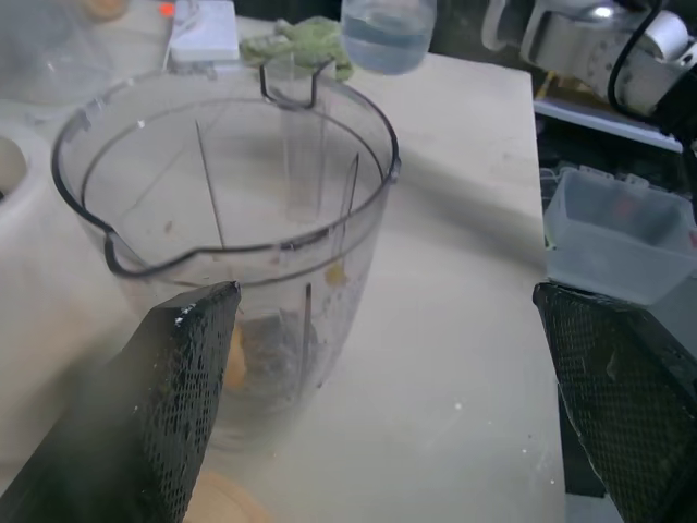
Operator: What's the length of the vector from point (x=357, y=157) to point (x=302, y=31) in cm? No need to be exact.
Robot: 53
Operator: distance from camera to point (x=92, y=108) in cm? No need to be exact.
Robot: 18
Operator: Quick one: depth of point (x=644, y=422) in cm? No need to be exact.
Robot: 6
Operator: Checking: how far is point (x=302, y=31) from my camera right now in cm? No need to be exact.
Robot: 64
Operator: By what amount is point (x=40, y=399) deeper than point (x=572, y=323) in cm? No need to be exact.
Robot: 15
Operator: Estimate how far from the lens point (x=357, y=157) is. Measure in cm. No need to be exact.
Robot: 20
